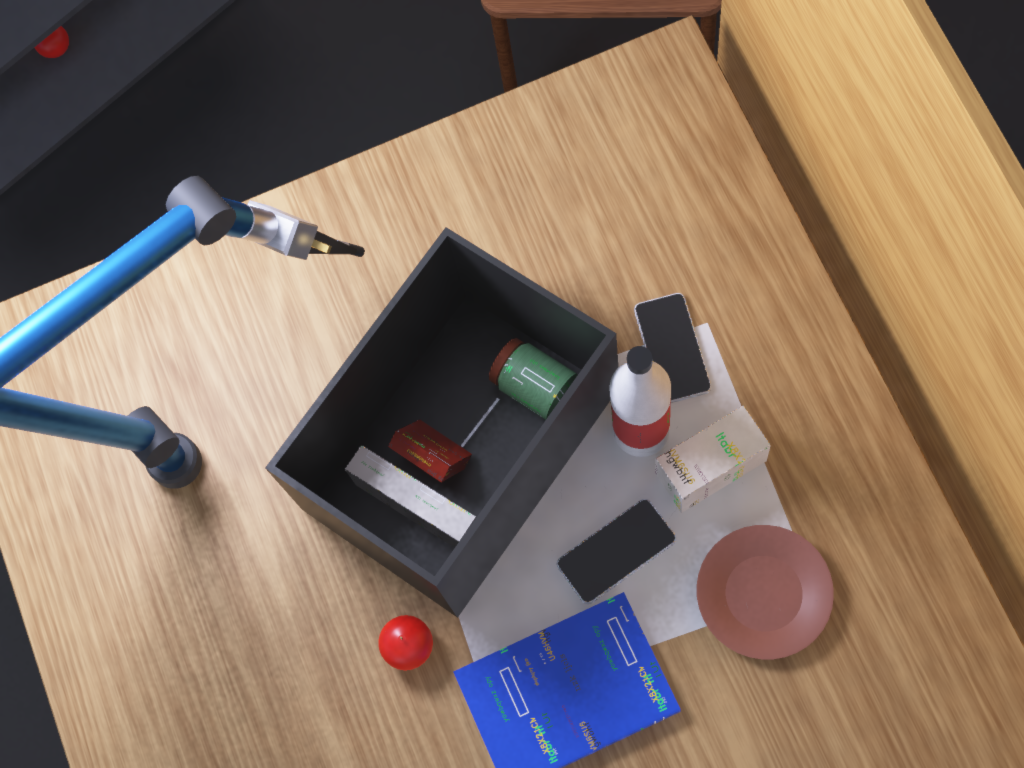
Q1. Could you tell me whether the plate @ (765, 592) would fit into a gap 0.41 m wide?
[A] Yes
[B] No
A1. A

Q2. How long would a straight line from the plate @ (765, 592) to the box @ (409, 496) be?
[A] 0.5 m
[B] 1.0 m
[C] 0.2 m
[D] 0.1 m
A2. A

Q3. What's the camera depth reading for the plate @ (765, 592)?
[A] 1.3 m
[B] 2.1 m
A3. B

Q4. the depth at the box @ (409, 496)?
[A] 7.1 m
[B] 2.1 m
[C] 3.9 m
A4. B

